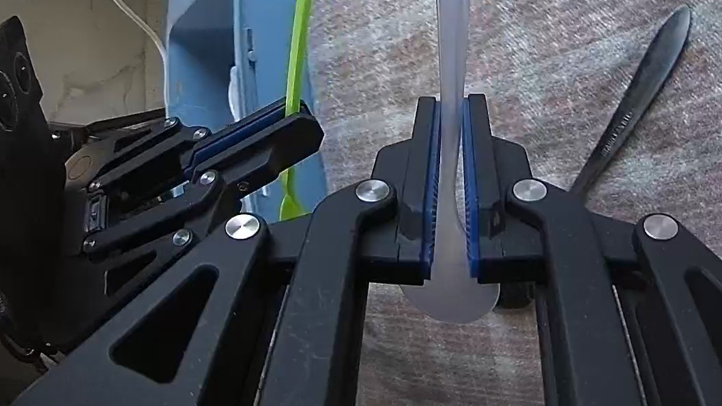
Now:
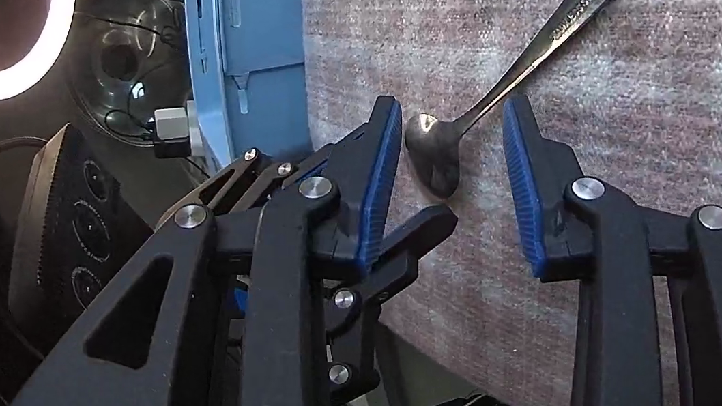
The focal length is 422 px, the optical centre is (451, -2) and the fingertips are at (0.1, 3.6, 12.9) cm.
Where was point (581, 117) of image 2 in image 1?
[636, 202]
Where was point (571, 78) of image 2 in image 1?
[623, 177]
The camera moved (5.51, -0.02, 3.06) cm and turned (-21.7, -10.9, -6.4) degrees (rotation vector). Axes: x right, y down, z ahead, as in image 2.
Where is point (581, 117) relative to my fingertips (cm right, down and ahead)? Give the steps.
In image 1: (636, 202)
Lens distortion: too large to triangulate
Depth by eye ~ 11.3 cm
Right of the camera ~ 3.7 cm
Down from the camera ~ 3.4 cm
From the fingertips = (right, down, depth) - fingertips = (3.7, 3.4, 11.3) - (0.1, 3.6, 12.9) = (3.6, -0.2, -1.6) cm
Between the fingers? maybe
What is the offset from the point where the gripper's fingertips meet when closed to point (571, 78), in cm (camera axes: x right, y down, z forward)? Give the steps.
In image 1: (623, 177)
Lens distortion: too large to triangulate
Depth by eye ~ 11.5 cm
Right of the camera ~ 3.4 cm
Down from the camera ~ 2.3 cm
From the fingertips = (right, down, depth) - fingertips = (3.4, 2.3, 11.5) - (0.1, 3.6, 12.9) = (3.3, -1.3, -1.4) cm
Between the fingers? maybe
